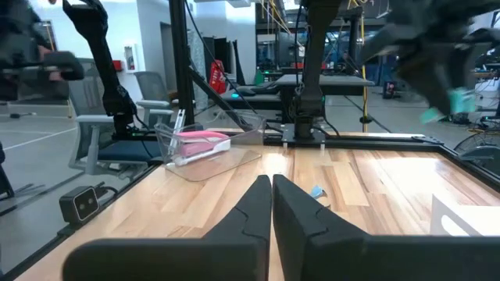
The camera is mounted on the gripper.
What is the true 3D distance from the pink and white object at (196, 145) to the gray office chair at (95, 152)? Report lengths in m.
Approx. 1.150 meters.
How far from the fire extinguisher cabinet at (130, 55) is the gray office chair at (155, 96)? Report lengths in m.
Approx. 3.293 meters.
